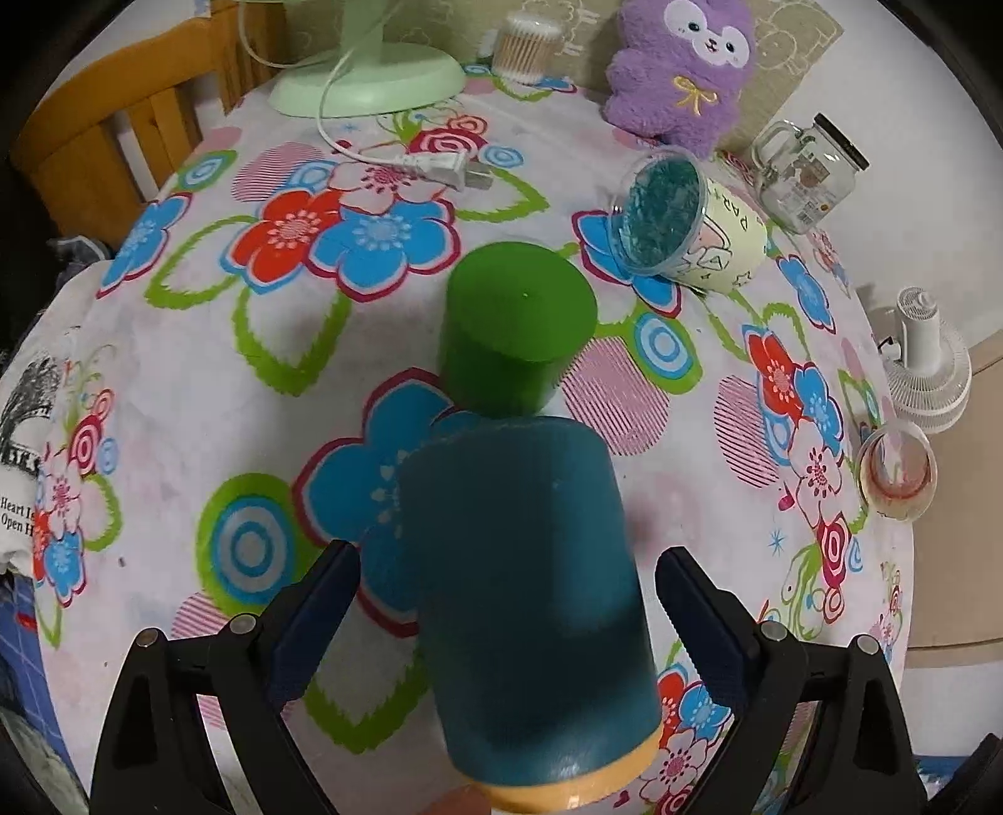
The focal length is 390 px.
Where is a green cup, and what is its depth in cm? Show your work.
Pixel: (520, 310)
Endpoints: (444, 322), (588, 340)
Span in pixels = √((588 - 444)² + (340 - 322)²) = 145 px
Actual span ≈ 4.4 cm
Distance = focal length × actual span / span in pixels = 390 × 4.4 / 145 = 11.8 cm
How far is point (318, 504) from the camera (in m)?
0.124
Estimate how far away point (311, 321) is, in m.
0.142
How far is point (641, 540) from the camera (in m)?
0.148
